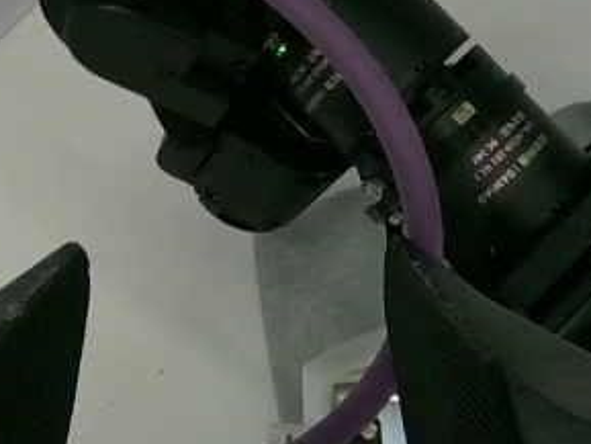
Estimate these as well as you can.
The spot at pixel (x=279, y=340) sits 371 millimetres from the camera.
In terms of distance to the camera, between the spot at pixel (x=213, y=299) and the spot at pixel (x=358, y=9) the larger belongs to the spot at pixel (x=213, y=299).
The spot at pixel (x=317, y=89) and the spot at pixel (x=279, y=340) sit about 159 millimetres from each other.
